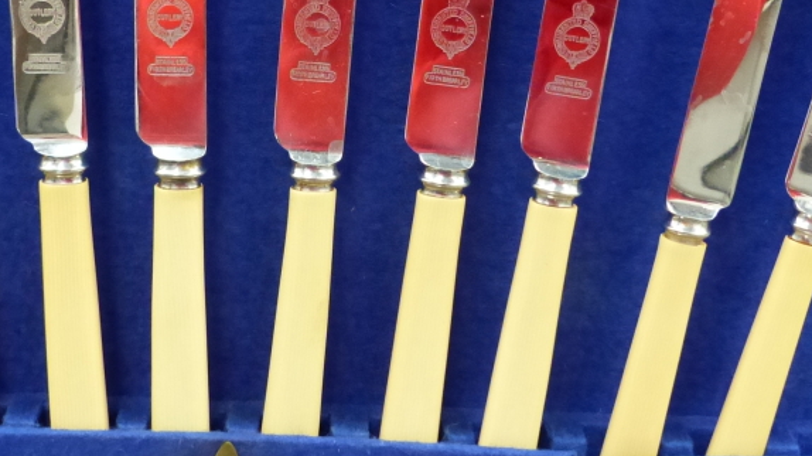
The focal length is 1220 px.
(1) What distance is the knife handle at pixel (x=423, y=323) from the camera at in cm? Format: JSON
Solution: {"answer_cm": 40.6}
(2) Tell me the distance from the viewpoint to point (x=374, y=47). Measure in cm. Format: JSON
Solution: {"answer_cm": 41.1}
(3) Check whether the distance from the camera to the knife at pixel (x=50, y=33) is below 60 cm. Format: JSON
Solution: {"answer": true}
